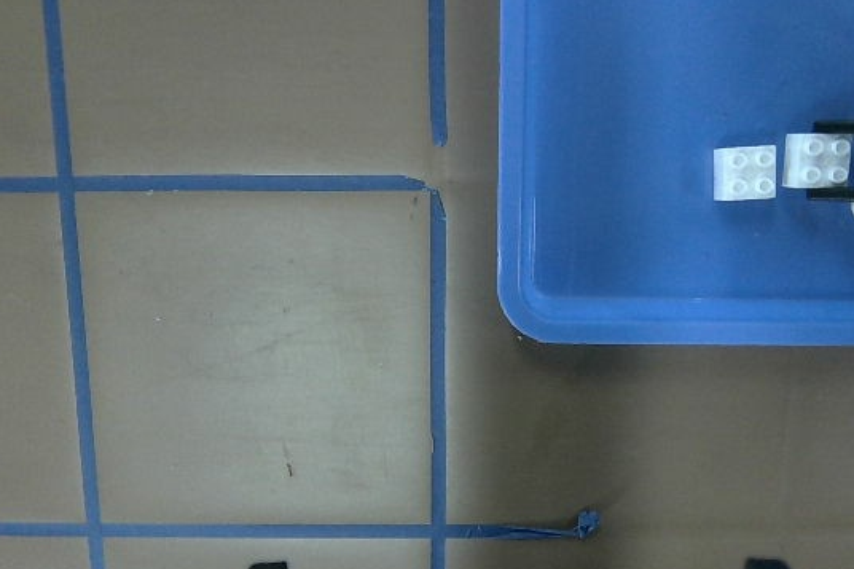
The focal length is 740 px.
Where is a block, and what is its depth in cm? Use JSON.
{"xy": [748, 168], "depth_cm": 45.0}
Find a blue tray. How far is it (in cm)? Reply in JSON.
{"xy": [666, 40], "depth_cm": 45.7}
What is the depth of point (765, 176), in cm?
45.1
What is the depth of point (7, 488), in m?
0.508
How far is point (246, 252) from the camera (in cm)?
48.1
